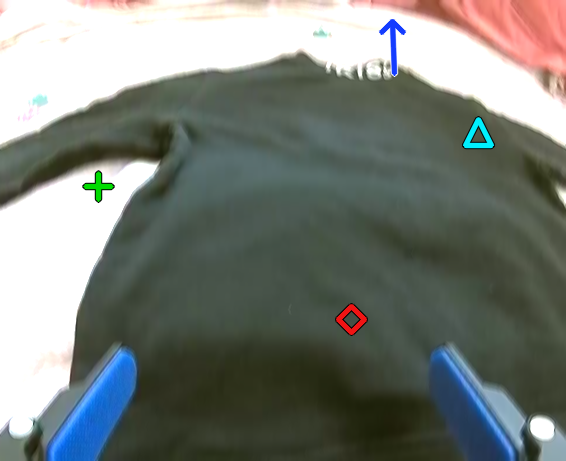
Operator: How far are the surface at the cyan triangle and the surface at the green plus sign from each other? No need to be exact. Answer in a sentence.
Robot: It comes to 391 millimeters.
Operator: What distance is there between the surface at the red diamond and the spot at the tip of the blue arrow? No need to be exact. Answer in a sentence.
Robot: That's roughly 610 millimeters.
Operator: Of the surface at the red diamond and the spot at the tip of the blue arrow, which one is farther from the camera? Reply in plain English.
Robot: The spot at the tip of the blue arrow, by depth.
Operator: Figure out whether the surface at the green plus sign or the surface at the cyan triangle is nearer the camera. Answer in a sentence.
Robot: That would be the surface at the green plus sign.
